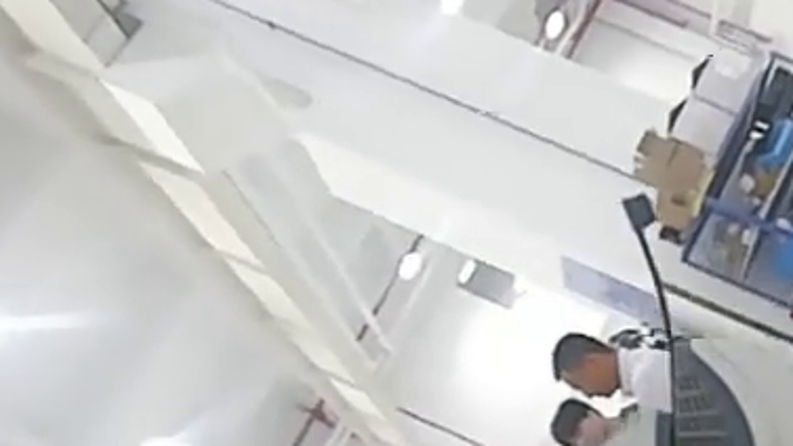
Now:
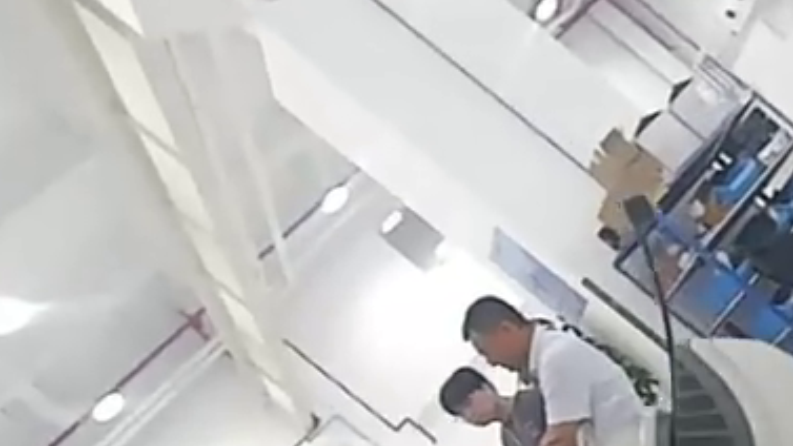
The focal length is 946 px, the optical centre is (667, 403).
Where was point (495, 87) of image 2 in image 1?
[523, 123]
